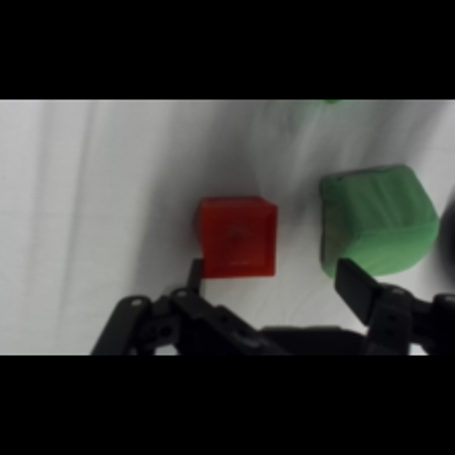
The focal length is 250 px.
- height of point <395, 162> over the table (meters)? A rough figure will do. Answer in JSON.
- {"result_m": 0.00}
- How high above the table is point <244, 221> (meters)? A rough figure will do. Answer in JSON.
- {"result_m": 0.05}
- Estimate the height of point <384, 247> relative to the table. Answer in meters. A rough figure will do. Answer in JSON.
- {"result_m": 0.05}
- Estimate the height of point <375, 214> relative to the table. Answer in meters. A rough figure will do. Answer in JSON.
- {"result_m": 0.04}
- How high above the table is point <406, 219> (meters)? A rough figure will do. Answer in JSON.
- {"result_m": 0.04}
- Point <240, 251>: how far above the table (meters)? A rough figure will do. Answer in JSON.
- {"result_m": 0.05}
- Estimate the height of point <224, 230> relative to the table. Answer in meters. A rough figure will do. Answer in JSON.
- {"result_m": 0.05}
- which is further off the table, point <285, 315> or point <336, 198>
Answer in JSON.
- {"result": "point <336, 198>"}
